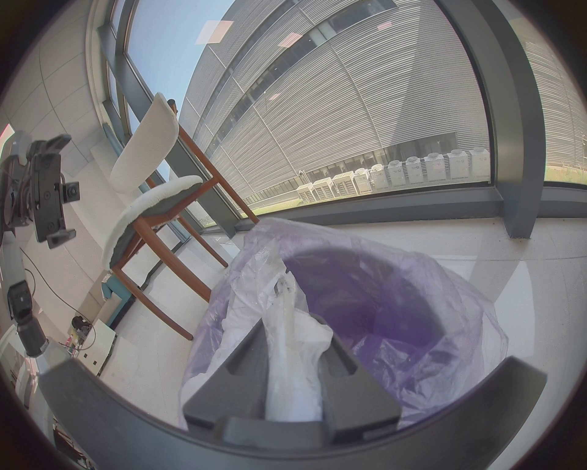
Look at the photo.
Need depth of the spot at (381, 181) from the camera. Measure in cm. 44.4 centimeters
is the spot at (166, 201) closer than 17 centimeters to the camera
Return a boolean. False
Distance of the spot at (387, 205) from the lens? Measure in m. 0.411 meters
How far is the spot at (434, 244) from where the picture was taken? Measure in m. 0.289 meters
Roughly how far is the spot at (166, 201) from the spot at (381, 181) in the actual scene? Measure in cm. 60.7 centimeters
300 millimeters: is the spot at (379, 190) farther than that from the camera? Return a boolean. True
